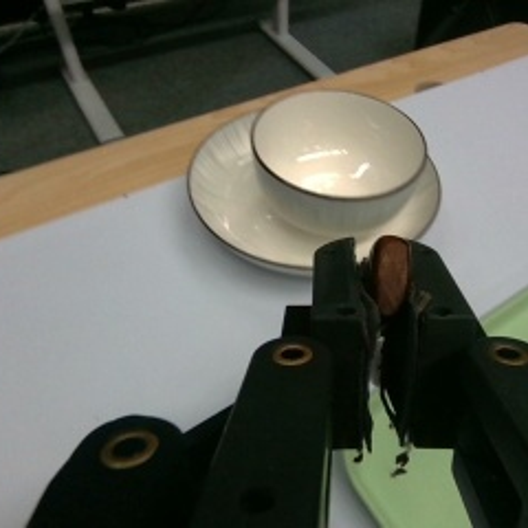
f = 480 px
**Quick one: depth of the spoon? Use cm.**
9 cm

